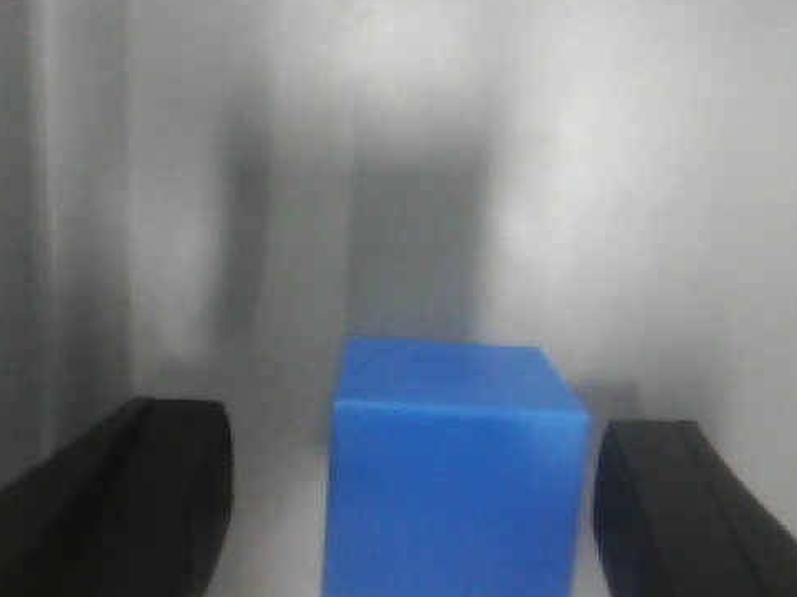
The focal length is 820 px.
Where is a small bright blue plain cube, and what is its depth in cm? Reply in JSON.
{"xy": [458, 439], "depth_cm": 10.5}
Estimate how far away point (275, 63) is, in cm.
13.1
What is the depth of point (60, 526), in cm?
8.2
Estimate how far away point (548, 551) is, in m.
0.107
